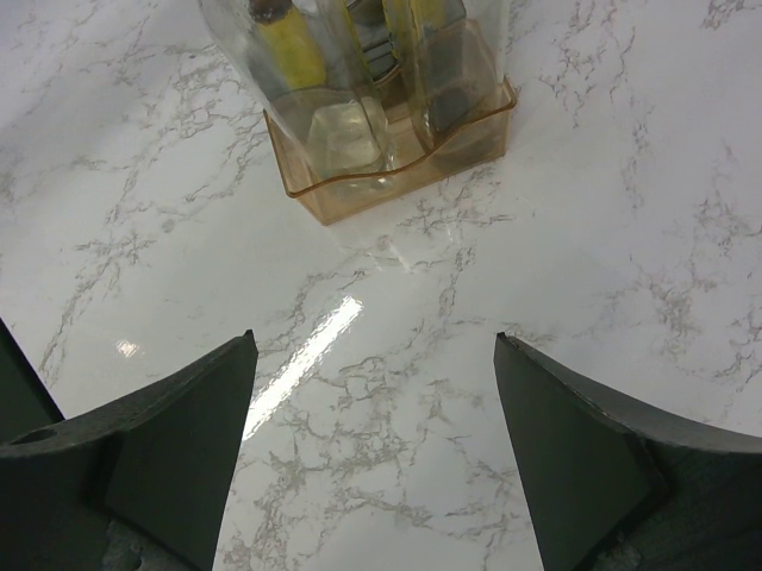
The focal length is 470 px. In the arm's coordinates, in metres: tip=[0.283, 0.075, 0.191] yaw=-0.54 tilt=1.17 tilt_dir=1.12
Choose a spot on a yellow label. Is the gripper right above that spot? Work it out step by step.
Yellow label: at (294, 36)
Where the gripper would land: (427, 393)
Gap right in the picture ≈ -0.065 m
Gap up in the picture ≈ 0.212 m
Picture right, in the arm's axes = (cos(yaw), sin(yaw)) = (cos(-0.54), sin(-0.54)) = (0.858, -0.514)
Picture up, in the arm's axes = (-sin(yaw), cos(yaw)) = (0.514, 0.858)
Move = gap right * picture right + gap up * picture up = -0.065 * (0.858, -0.514) + 0.212 * (0.514, 0.858) = (0.053, 0.215) m
Goal = tip + move = (0.283, 0.075) + (0.053, 0.215) = (0.336, 0.290) m
Length of the move = sqrt(0.053^2 + 0.215^2) = 0.221 m
Lined up (within 0.02 m)? 0.221 >= 0.02, so no
